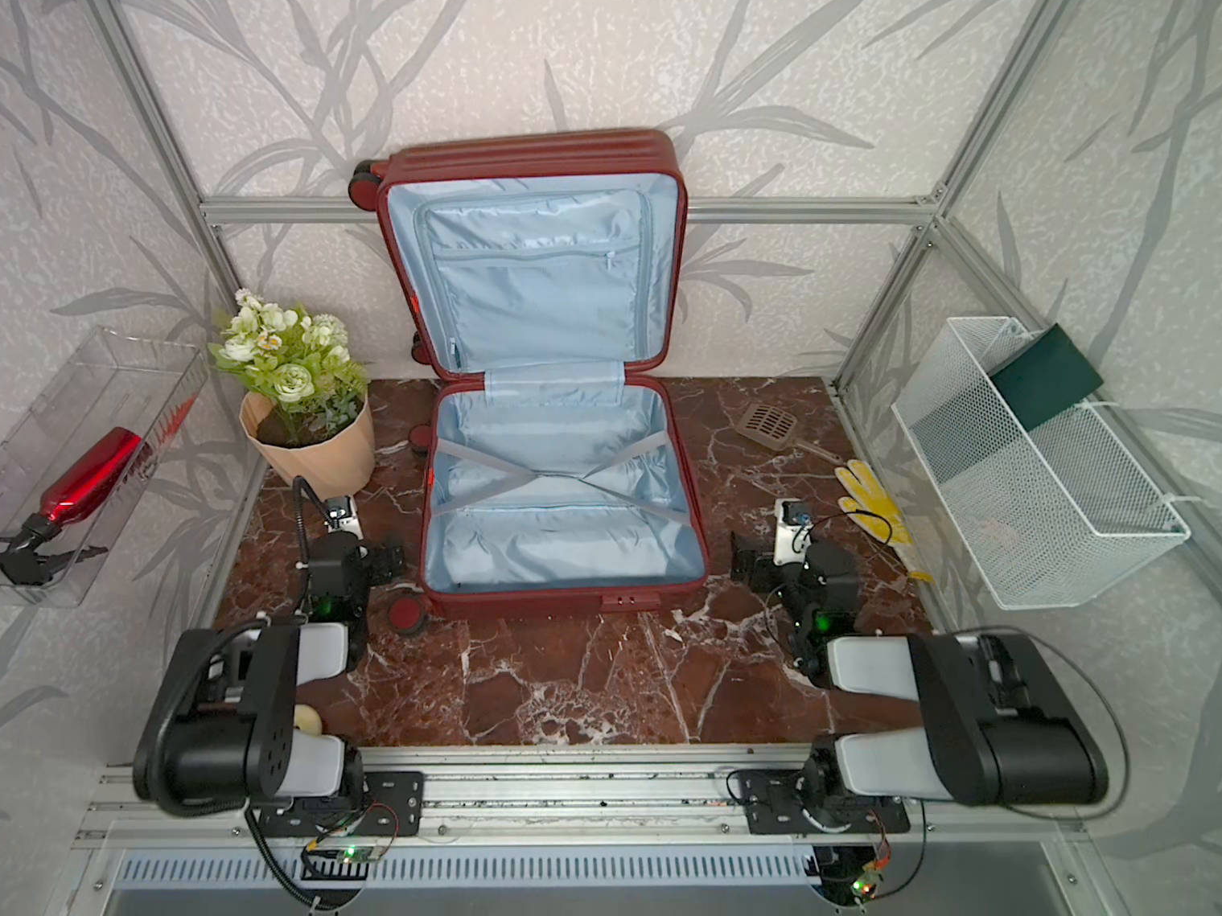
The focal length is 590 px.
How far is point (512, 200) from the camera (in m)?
0.807
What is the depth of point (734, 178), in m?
0.947
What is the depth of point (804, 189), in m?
0.960
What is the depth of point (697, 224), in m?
1.015
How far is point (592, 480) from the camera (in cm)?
95.3
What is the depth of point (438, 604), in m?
0.853
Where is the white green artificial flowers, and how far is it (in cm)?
(329, 387), 96.6 cm
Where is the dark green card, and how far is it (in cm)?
(1042, 381), 74.4 cm
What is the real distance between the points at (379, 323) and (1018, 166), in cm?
105.0
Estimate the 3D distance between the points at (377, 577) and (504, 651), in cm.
21.6
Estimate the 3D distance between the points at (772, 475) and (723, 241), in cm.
43.0
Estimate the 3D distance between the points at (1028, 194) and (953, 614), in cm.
63.9
